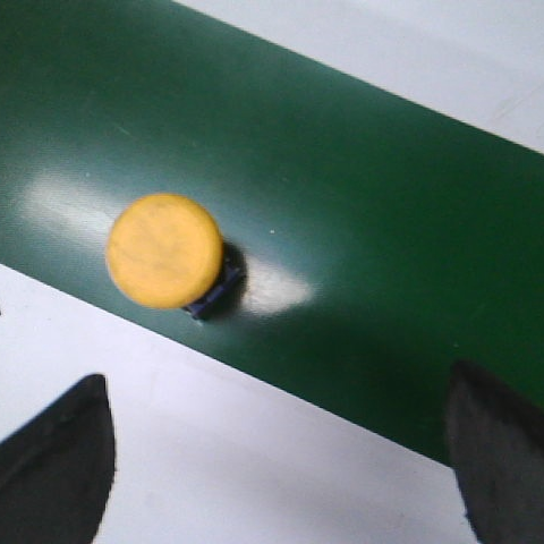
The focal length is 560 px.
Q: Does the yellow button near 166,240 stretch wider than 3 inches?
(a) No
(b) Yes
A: (a) No
